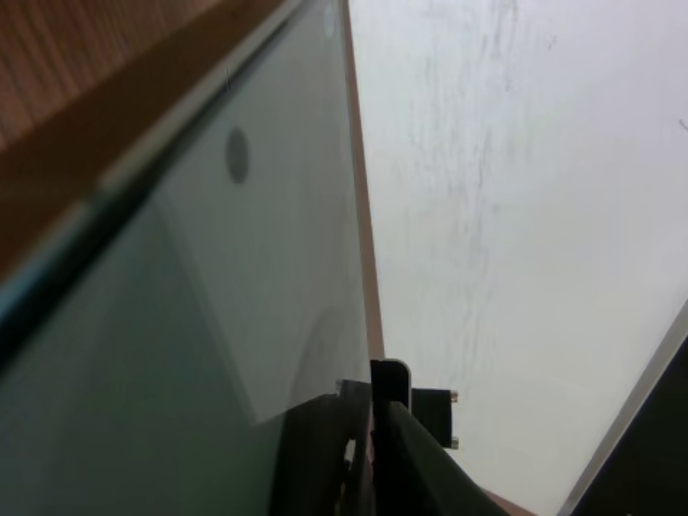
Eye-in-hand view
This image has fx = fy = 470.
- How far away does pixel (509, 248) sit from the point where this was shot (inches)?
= 21.1
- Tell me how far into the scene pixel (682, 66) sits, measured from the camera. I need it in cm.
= 34.8
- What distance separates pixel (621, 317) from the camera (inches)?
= 20.7
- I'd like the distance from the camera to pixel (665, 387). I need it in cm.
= 56.9
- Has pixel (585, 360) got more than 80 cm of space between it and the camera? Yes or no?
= no
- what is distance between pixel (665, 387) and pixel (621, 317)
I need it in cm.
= 12.5
